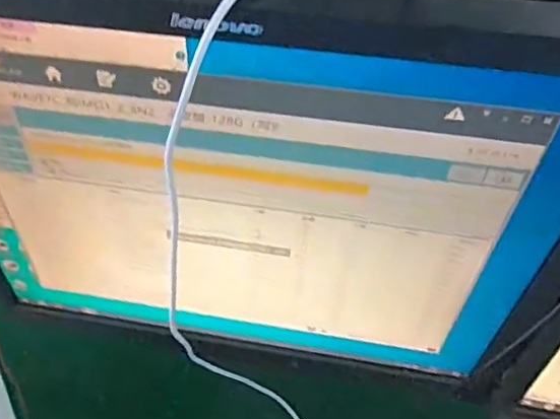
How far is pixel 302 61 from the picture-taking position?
0.240 metres

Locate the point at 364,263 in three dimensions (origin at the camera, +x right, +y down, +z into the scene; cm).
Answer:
(4.8, 3.0, 35.3)

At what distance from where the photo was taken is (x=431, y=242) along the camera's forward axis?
32.9cm

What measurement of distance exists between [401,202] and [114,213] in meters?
0.171

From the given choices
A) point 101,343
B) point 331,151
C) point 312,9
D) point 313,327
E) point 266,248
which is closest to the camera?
point 312,9

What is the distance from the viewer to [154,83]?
0.856 feet

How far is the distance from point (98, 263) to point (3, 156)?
0.110m

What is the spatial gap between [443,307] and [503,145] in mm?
140

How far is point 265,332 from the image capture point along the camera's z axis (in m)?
0.432

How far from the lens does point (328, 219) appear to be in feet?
1.065

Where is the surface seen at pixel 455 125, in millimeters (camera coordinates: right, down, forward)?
(75, -37, 257)

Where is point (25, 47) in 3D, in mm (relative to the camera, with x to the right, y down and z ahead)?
(-116, -74, 254)

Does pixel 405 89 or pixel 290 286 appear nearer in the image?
pixel 405 89

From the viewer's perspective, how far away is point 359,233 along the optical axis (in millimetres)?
331

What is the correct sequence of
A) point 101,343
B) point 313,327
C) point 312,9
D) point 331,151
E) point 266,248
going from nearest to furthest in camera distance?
point 312,9 → point 331,151 → point 266,248 → point 313,327 → point 101,343

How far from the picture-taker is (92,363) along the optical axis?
82.5cm

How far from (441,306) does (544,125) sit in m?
0.154

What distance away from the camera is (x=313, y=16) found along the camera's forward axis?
9.10 inches

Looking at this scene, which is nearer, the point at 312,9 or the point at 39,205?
the point at 312,9

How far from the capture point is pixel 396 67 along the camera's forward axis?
242 millimetres

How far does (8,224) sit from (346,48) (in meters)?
0.258

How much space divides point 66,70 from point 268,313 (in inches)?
8.71

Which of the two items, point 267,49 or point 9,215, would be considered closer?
point 267,49
